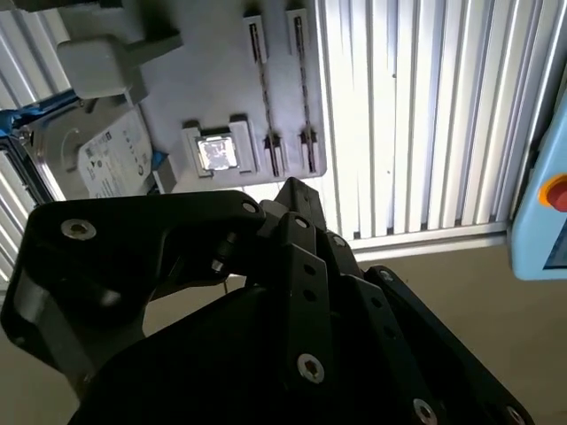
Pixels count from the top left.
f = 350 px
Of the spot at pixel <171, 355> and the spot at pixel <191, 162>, the spot at pixel <191, 162> is lower.
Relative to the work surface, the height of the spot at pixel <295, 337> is 29.5cm.
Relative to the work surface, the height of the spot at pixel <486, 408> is 29.8cm.
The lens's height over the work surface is 33.9cm.
